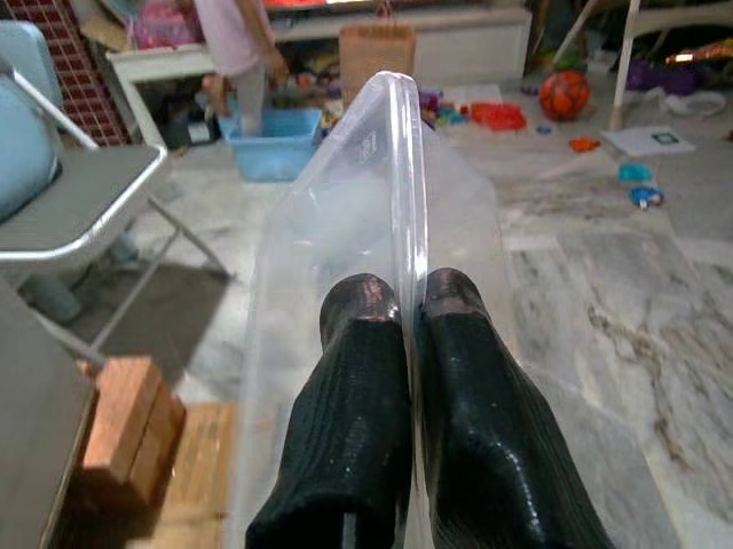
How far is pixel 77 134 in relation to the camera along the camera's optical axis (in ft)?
3.364

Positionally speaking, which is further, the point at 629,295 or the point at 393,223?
the point at 629,295

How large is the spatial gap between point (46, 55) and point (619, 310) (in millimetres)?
1439

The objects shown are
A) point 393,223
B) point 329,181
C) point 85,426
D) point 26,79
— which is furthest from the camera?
point 26,79

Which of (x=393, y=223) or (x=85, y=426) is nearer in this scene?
(x=393, y=223)

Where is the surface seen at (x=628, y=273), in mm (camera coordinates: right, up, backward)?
(658, -4, -1165)

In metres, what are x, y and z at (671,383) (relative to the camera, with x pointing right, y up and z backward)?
(0.615, -0.226, -0.933)

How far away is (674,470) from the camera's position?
81.7 centimetres

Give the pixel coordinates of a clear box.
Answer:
(388, 182)

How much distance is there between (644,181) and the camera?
1.461 metres

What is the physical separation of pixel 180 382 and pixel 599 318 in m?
0.958

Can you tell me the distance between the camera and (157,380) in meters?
0.855

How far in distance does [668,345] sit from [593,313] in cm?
15.9

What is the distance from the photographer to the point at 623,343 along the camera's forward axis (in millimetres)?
1010

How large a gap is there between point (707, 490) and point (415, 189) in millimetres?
975

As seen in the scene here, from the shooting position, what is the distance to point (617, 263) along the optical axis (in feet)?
3.921

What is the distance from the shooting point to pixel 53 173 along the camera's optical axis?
0.919 meters

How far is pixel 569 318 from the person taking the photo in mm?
1070
